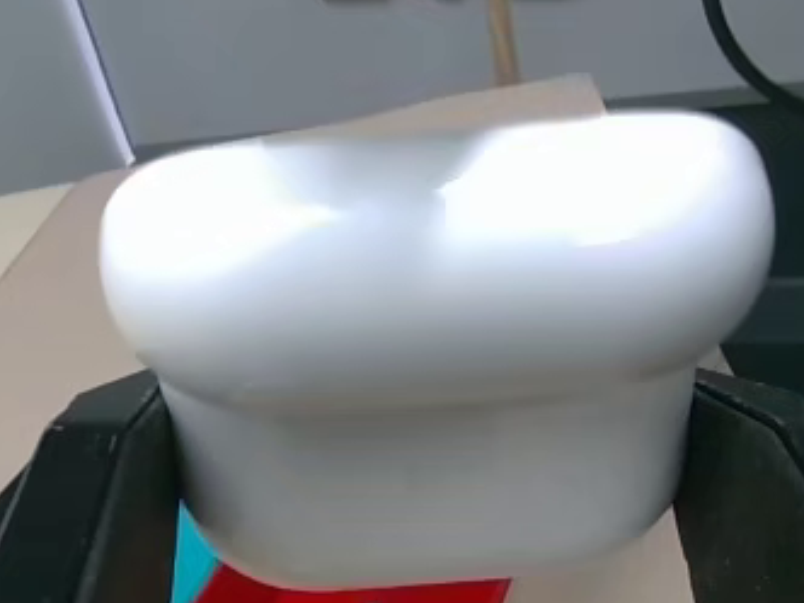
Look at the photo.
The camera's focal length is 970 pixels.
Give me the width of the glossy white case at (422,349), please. Something like 0.045 m.
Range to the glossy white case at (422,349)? Roughly 0.074 m.
